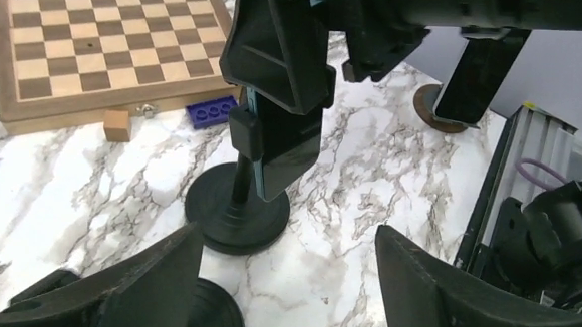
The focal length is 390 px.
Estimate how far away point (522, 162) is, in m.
0.57
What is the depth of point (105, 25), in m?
0.51
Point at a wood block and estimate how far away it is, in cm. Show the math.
Location: (115, 120)
Opposite edges: (117, 110), (117, 141)
Apparent size = 141 - 110 = 31 px
Real size ≈ 3.5 cm
Depth = focal length * real size / apparent size = 390 * 3.5 / 31 = 44.0 cm
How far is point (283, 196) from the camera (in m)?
0.44
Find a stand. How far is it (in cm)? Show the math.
Location: (238, 222)
Opposite edges: (201, 175), (270, 244)
Apparent size = sqrt((270 - 201)^2 + (244 - 175)^2) = 98 px
Real size ≈ 10.9 cm
Depth = focal length * real size / apparent size = 390 * 10.9 / 98 = 43.4 cm
